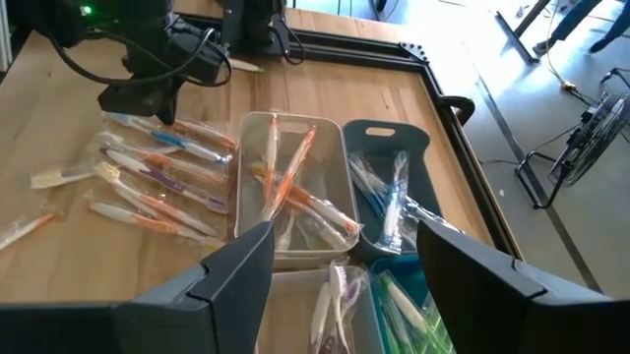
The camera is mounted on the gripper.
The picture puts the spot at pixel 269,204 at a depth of 1.3 ft.
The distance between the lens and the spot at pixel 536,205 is 5.7 ft.
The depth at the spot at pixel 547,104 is 7.8 ft.
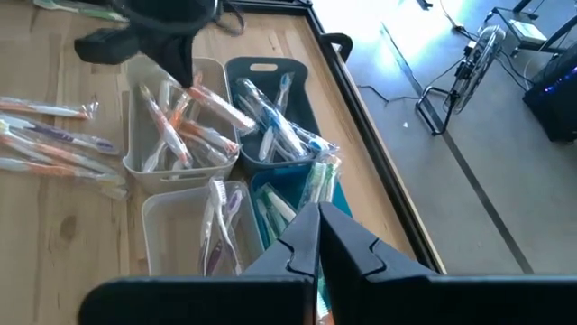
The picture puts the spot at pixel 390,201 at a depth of 1.7 ft.
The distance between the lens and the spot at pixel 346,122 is 1.9 ft.
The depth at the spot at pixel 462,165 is 5.9 ft.
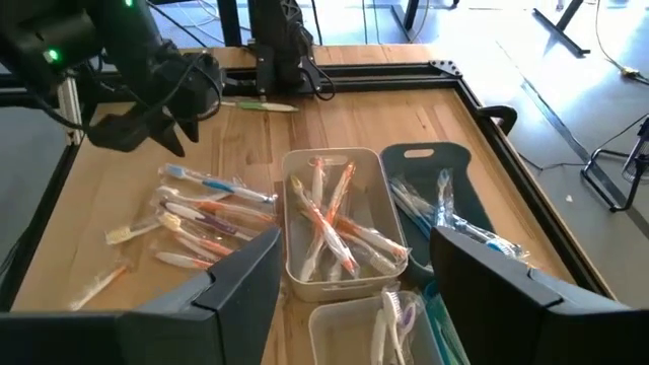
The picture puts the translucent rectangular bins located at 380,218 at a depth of 1.5 ft.
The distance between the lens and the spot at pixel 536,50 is 8.5 ft.
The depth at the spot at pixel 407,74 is 2.4 ft.
